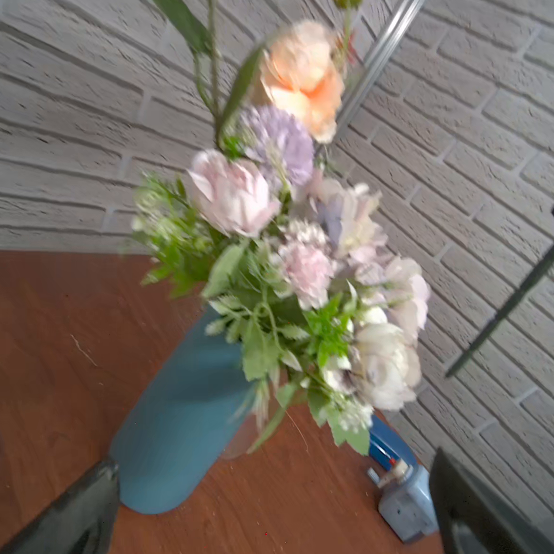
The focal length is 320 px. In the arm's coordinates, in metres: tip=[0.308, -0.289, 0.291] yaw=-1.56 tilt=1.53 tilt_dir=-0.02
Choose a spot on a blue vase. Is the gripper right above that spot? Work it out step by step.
Blue vase: at (173, 434)
Going straight down, the gripper lands: below the image
Gap right in the image ~ -0.001 m
Gap up in the image ~ 0.121 m
Image right, in the arm's axes = (cos(yaw), sin(yaw)) = (cos(-1.56), sin(-1.56)) = (0.011, -1.000)
Image up, in the arm's axes = (-sin(yaw), cos(yaw)) = (1.000, 0.011)
Move = gap right * image right + gap up * image up = -0.001 * (0.011, -1.000) + 0.121 * (1.000, 0.011) = (0.121, 0.002) m
Goal = tip + move = (0.308, -0.289) + (0.121, 0.002) = (0.429, -0.287) m
Length of the move = sqrt(0.121**2 + 0.002**2) = 0.121 m
Lined up (within 0.02 m)? 0.121 >= 0.02, so no
